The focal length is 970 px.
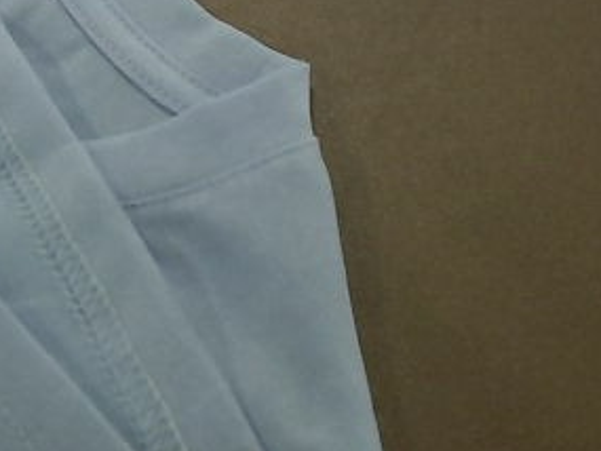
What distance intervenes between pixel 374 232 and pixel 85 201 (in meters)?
0.060

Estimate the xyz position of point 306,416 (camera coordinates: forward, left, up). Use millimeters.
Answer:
(182, -1, -35)

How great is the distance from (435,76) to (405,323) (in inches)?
2.22

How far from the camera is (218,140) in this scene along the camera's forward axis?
20.6 cm

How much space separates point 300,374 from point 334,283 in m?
0.019

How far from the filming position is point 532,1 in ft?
0.718

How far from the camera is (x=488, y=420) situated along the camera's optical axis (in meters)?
0.182

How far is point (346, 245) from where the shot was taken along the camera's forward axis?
198 mm

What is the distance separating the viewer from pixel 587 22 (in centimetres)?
21.6

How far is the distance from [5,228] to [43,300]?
19 mm

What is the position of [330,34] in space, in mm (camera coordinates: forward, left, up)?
(219, -7, 43)

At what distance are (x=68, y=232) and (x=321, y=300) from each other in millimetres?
54

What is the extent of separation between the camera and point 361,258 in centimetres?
19.7

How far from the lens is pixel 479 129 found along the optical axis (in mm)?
207

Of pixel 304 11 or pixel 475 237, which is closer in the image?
pixel 475 237

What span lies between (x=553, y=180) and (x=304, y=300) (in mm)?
56

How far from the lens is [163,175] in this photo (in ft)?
0.670

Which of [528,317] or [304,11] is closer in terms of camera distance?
[528,317]

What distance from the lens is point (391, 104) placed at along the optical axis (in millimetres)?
211

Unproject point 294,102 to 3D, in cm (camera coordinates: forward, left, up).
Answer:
(20.8, 0.1, 2.6)
